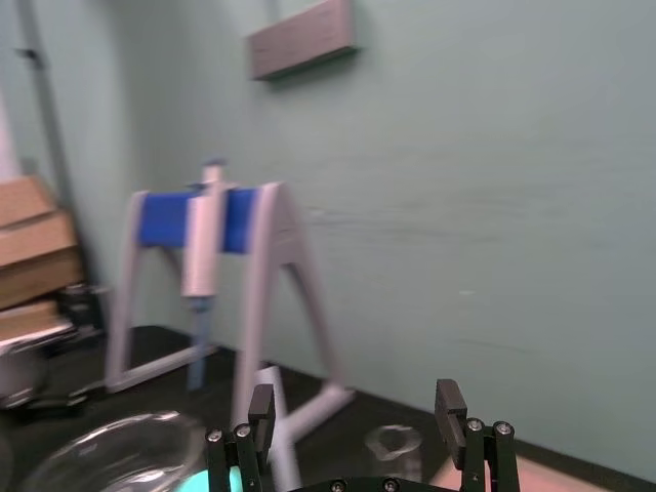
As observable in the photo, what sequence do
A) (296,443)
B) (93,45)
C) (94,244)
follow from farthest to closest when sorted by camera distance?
(94,244) → (93,45) → (296,443)

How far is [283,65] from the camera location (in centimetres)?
77.6

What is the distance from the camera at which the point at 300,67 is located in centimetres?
77.1

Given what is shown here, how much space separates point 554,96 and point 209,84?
0.765 metres

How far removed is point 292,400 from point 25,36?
1947 millimetres

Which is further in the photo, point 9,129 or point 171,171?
point 9,129

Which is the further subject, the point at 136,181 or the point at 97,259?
the point at 97,259

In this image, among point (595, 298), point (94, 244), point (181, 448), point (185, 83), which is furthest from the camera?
point (94, 244)

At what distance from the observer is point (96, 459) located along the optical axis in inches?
10.64

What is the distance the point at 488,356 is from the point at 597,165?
337 millimetres

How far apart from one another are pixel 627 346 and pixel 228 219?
1.821 ft

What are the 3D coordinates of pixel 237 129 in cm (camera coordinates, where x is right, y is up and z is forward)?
(-22.3, 29.0, 94.9)

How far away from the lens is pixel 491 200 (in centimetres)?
62.3

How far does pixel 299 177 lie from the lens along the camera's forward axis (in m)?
0.858

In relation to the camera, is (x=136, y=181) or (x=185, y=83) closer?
(x=185, y=83)

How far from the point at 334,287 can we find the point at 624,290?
1.657 ft

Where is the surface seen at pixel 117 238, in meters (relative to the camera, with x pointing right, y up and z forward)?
(-0.788, 0.053, 1.473)

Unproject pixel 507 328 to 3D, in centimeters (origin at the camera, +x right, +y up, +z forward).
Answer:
(28.3, -12.2, 64.8)

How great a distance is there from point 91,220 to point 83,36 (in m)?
0.660

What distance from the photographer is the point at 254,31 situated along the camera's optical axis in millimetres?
853

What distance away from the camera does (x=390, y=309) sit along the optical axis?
2.570 ft

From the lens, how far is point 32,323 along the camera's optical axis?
1.470 meters

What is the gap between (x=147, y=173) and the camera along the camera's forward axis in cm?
124.8
